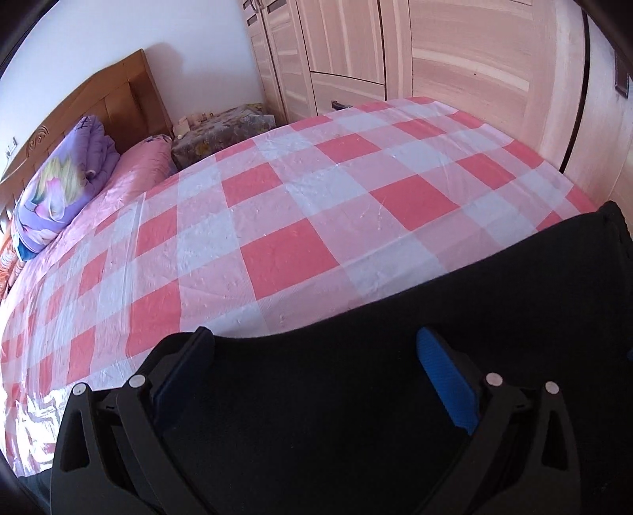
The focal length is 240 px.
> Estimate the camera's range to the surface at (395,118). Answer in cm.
28.9 cm
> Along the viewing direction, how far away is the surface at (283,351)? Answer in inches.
4.2 in
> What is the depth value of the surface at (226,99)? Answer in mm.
1212 mm
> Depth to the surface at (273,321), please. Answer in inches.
5.5 in
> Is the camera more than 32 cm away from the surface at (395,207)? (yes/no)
No
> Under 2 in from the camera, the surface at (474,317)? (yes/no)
No
